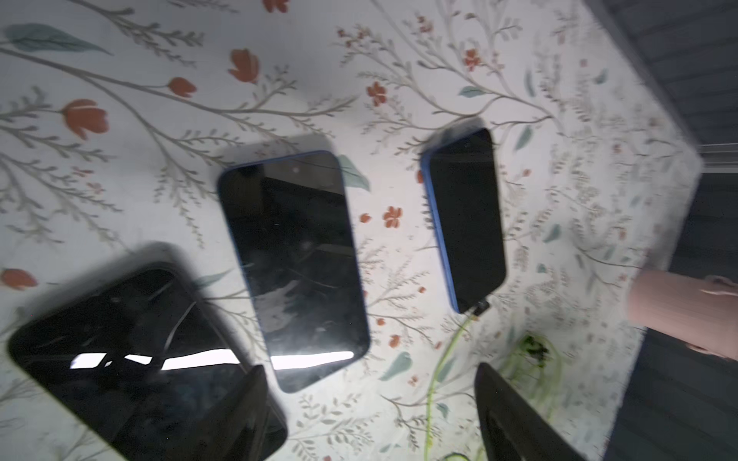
<question>How much more must the gripper move forward for its fingers to be level with the black plug @ (x=481, y=307) in centimetres? A rough figure will do.</question>
<answer>13 centimeters</answer>
<question>The gripper must shift which way to line up with the black plug @ (x=481, y=307), left or right?</question>
<answer>right</answer>
